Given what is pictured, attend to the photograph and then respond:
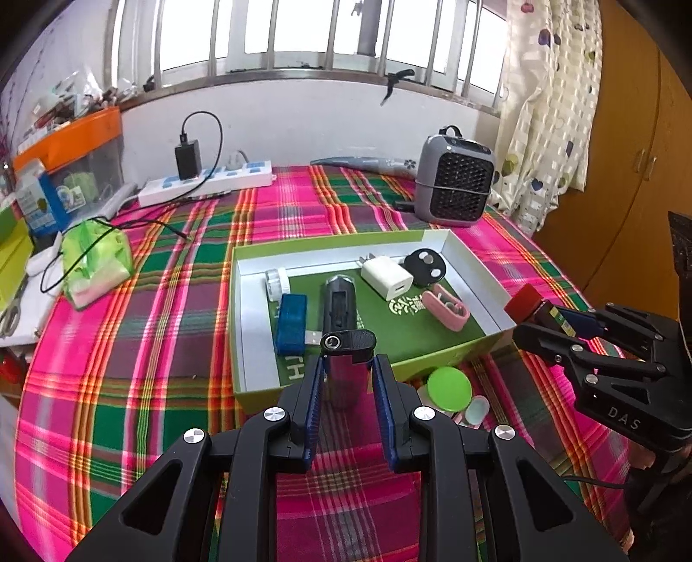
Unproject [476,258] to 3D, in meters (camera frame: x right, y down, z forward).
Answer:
(0.138, -0.037, 0.255)

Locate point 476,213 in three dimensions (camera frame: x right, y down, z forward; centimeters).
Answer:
(19.3, -11.9, 34.7)

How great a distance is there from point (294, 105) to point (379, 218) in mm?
405

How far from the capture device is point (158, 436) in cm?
13.2

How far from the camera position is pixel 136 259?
256 millimetres

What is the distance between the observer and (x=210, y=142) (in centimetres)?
50.2

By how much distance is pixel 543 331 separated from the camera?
12.7 centimetres

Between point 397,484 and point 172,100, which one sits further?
point 172,100

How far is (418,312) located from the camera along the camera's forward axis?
238 mm

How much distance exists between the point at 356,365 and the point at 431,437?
2.24 inches

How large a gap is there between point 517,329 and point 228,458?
0.17 meters

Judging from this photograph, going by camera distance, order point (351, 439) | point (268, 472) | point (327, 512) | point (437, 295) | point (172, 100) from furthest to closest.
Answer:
point (172, 100)
point (437, 295)
point (351, 439)
point (327, 512)
point (268, 472)

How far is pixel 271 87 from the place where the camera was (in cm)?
46.0

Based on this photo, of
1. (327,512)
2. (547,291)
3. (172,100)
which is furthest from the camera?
(172,100)

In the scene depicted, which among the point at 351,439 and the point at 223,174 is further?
the point at 223,174

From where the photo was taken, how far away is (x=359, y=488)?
13.1 cm

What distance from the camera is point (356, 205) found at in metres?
0.37

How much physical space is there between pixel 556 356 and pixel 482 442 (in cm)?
9.3

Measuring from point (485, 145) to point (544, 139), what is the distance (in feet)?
0.70

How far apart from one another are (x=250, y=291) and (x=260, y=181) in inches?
10.19

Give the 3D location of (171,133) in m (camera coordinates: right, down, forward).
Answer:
(-0.414, -0.381, 0.447)

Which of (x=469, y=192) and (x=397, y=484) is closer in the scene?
(x=397, y=484)

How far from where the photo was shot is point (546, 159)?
2.091ft
